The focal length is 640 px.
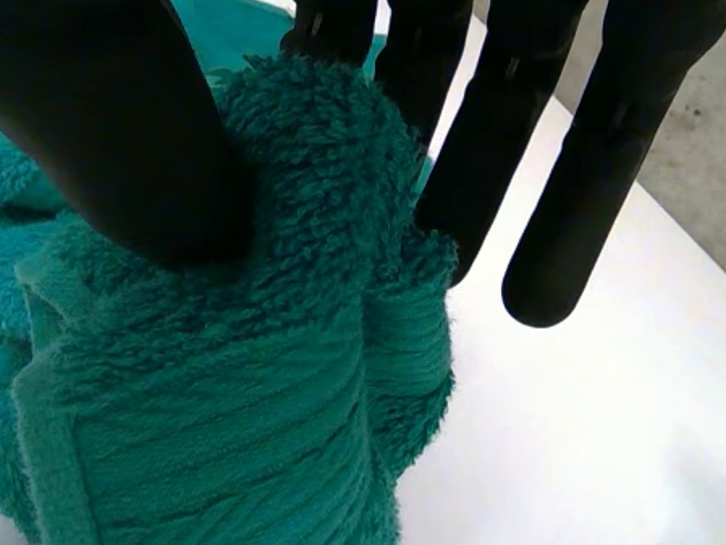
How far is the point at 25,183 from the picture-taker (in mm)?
204

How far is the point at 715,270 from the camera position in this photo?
593 mm

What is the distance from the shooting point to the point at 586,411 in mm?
342

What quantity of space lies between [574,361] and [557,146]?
26.1 centimetres

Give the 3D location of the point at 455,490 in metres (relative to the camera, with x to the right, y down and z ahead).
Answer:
(0.038, 0.091, 0.261)

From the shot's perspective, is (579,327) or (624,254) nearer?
(579,327)

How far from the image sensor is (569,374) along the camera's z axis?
357mm

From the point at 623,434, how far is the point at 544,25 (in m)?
0.277

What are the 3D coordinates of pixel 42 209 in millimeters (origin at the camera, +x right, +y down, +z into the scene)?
(-106, -21, 209)

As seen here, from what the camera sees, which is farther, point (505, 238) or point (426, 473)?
point (505, 238)

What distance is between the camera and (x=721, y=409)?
425mm

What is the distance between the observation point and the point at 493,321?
352mm

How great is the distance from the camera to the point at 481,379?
315 millimetres

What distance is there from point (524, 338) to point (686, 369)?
15.1cm

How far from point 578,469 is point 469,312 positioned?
9.6 cm

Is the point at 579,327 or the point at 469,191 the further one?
the point at 579,327

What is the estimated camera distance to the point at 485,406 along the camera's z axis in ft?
0.998
